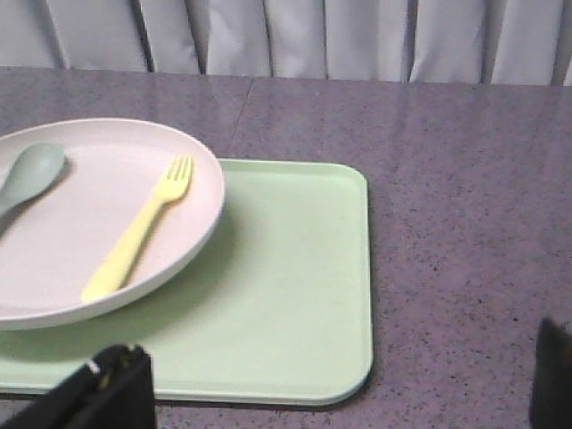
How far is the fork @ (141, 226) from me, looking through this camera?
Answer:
approximately 492 millimeters
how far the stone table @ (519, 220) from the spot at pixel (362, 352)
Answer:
approximately 207 millimeters
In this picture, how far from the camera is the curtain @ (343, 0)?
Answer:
approximately 684 millimeters
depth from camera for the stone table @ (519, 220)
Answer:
approximately 503 millimeters
